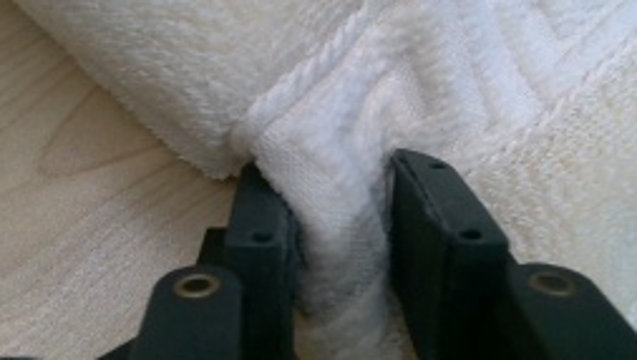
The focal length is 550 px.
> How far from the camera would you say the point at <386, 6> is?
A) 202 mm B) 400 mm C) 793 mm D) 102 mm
D) 102 mm
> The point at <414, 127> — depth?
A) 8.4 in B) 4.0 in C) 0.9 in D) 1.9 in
B) 4.0 in
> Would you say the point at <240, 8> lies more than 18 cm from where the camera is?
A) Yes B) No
B) No
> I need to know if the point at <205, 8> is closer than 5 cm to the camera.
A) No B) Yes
A) No
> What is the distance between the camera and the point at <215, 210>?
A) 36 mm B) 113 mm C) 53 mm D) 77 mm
B) 113 mm
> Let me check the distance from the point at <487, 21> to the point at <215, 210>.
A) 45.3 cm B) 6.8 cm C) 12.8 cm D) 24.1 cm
B) 6.8 cm
